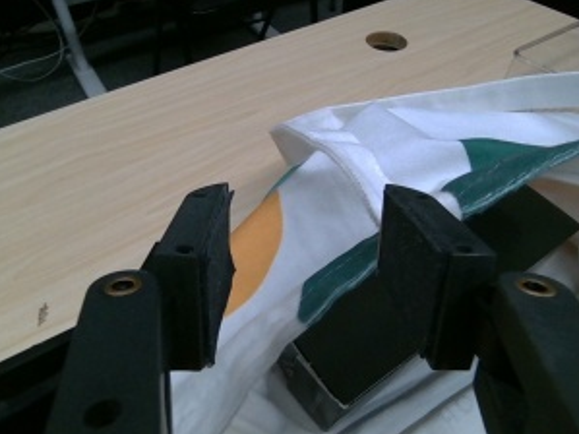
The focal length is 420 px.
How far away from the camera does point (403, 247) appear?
9.5 centimetres

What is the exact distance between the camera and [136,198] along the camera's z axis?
331 mm

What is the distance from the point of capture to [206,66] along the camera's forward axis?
1.510 feet

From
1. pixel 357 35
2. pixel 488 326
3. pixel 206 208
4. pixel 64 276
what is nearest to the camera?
pixel 488 326

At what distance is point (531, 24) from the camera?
0.547 meters

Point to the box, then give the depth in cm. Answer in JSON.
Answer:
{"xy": [353, 343], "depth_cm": 19.9}

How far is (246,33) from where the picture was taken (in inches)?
69.75

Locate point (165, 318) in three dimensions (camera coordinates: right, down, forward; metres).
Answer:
(-0.022, 0.018, 0.075)

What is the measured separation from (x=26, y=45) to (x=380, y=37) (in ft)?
5.610

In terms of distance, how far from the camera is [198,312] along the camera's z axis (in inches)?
3.11

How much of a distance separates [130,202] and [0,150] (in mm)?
144

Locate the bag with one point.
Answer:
[372,148]

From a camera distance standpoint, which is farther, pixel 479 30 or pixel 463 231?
pixel 479 30

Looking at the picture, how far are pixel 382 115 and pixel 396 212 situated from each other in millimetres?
161

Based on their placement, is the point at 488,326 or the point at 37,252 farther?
the point at 37,252

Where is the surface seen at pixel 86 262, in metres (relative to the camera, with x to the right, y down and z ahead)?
(-0.143, 0.032, 0.291)

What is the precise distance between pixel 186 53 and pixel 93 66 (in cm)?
64.9

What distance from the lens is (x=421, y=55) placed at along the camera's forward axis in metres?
0.488

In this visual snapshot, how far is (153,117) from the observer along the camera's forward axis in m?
0.401
